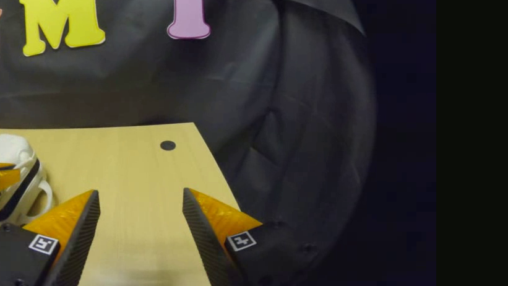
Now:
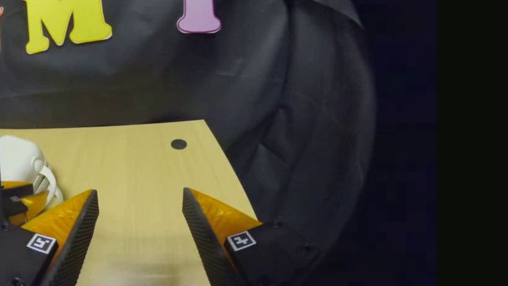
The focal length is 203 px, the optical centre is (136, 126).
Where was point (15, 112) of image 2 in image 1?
[12, 113]
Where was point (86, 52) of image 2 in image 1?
[80, 55]
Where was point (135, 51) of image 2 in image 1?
[127, 55]
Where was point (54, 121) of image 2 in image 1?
[48, 122]
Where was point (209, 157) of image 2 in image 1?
[197, 158]
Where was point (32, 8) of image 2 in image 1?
[30, 12]
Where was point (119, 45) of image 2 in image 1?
[112, 49]
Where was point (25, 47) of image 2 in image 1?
[22, 49]
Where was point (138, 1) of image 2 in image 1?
[132, 7]
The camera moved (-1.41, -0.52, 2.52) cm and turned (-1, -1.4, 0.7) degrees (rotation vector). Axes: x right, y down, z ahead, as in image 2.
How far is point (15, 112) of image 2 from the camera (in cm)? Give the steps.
Match in image 1: (12, 113)
Lens distortion: too large to triangulate
Estimated depth ≈ 80.3 cm
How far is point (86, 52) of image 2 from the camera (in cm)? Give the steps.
Match in image 1: (80, 55)
Lens distortion: too large to triangulate
Estimated depth ≈ 66.4 cm
